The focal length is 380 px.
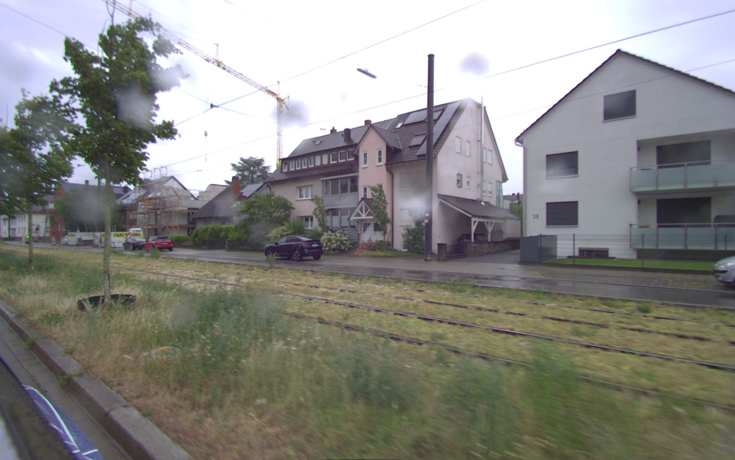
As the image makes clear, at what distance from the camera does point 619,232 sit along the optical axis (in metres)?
20.4

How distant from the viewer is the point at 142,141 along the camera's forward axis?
284 inches

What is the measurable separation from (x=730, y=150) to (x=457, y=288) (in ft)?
59.0

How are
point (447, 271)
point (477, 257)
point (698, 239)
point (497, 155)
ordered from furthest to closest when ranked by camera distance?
point (497, 155) → point (477, 257) → point (698, 239) → point (447, 271)

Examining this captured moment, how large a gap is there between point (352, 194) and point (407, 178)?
16.4 ft

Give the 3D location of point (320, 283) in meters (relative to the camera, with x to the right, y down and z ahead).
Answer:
(-1.33, 1.73, 12.33)

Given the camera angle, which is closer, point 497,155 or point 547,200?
point 547,200

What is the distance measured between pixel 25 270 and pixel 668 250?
28.4 m

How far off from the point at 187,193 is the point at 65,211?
21370mm

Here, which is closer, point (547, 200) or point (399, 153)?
point (547, 200)

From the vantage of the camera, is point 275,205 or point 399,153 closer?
point 399,153

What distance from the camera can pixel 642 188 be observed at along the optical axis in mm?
19317

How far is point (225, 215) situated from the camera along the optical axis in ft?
147

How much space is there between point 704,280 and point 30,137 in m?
21.6

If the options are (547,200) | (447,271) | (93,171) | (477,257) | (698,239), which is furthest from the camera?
(477,257)

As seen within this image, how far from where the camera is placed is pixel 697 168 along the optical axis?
17913mm

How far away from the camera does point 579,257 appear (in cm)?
2053

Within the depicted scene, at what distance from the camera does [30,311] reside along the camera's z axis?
6511 mm

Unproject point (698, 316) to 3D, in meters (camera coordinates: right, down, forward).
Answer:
(6.34, 1.60, 7.20)

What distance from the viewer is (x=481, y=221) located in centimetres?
2637

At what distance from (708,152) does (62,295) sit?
87.3ft

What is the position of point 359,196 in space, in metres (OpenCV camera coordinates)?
(-0.19, -2.49, 30.86)

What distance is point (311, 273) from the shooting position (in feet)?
49.4
